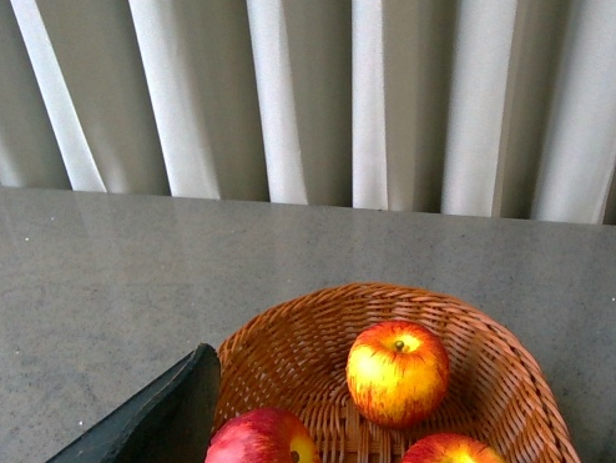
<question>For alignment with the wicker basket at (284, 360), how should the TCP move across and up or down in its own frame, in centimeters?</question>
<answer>7.7 centimeters left; 20.1 centimeters down</answer>
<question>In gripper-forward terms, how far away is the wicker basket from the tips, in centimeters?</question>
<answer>22.8 centimeters</answer>
